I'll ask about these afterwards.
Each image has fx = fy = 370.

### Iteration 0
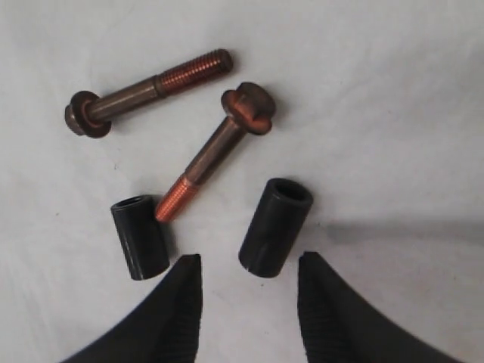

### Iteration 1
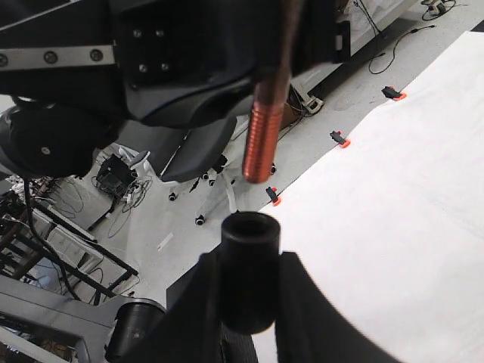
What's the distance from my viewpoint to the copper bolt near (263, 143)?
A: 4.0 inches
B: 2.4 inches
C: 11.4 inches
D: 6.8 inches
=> A
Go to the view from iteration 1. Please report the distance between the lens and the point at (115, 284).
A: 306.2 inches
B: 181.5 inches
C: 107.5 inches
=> C
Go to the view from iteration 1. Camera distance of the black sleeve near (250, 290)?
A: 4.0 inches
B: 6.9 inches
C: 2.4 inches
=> A
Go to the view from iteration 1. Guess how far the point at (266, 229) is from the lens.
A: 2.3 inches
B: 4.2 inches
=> B
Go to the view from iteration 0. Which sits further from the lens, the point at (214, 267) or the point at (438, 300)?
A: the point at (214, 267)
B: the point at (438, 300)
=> A
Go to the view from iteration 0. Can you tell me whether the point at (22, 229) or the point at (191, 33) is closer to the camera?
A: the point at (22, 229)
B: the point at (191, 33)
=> B
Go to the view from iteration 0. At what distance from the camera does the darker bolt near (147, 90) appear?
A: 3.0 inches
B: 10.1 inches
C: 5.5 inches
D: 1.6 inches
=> C
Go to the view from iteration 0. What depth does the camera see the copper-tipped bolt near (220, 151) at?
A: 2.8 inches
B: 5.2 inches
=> B
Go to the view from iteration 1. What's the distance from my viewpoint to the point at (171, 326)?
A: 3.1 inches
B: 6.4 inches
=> A
